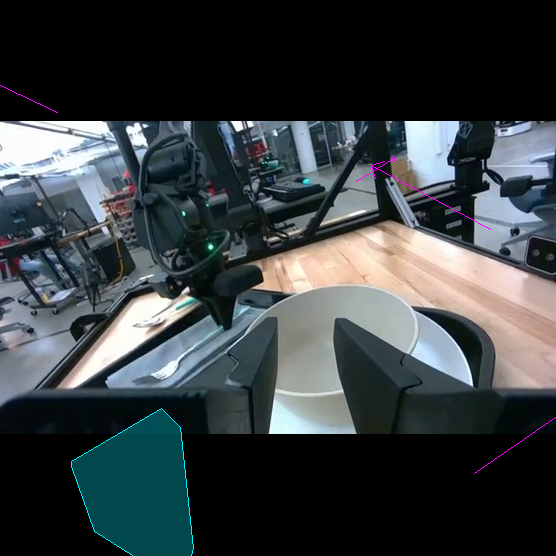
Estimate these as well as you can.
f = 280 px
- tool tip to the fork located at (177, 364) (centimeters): 34
